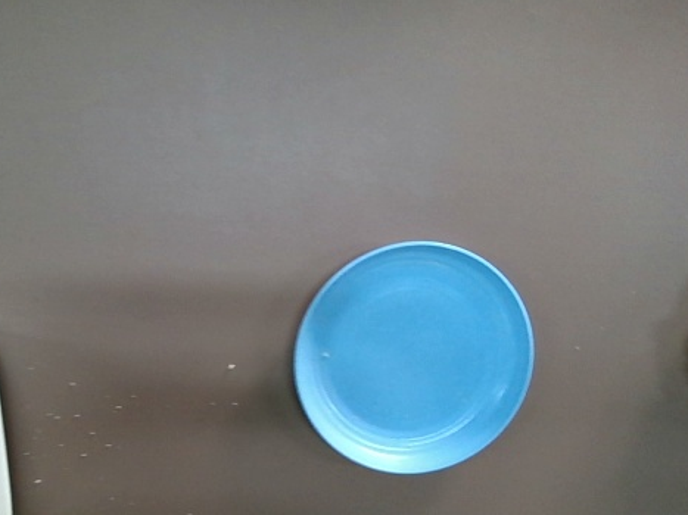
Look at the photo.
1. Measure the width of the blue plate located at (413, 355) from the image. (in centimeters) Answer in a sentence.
The blue plate located at (413, 355) has a width of 19.8 cm.
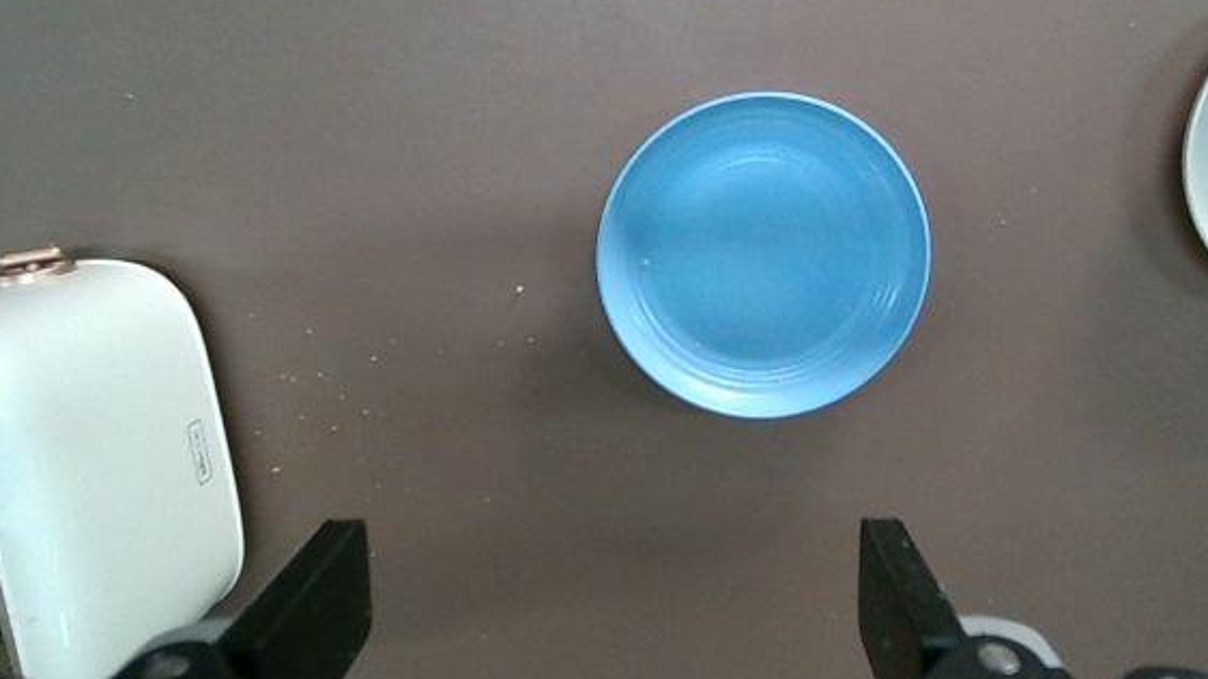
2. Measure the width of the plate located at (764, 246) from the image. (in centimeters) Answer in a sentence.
The plate located at (764, 246) has a width of 19.8 cm.
